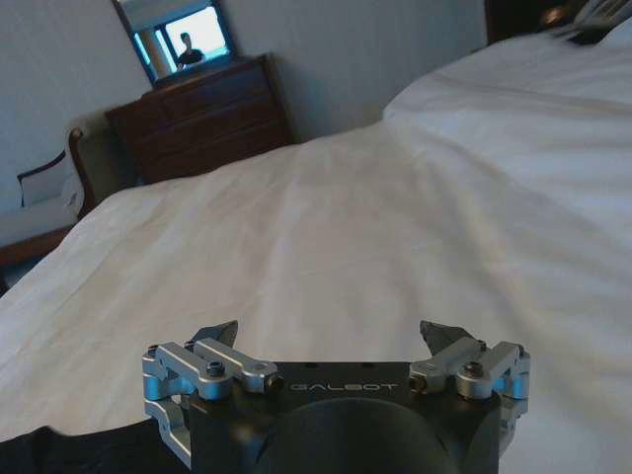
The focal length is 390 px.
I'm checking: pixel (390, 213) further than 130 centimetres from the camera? Nope.
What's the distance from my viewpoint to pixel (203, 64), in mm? Estimated at 2873 millimetres.
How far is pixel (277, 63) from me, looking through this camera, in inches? Roughly 114.3 inches from the viewpoint.
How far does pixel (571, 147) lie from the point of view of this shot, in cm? Around 47.0 centimetres.
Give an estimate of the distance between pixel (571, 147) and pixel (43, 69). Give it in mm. My estimate is 3549 millimetres.
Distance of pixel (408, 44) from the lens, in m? Close to 2.864 metres.
